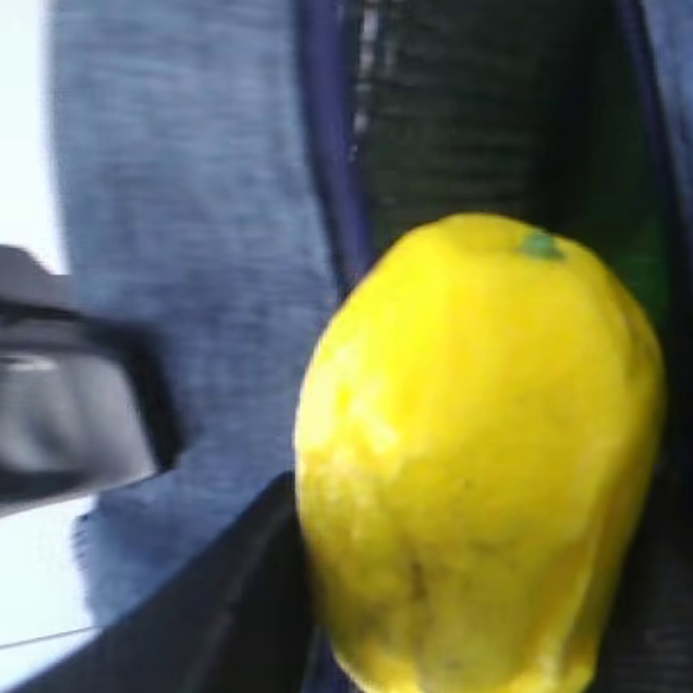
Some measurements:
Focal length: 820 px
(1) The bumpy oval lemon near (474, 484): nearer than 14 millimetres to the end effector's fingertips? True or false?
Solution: False.
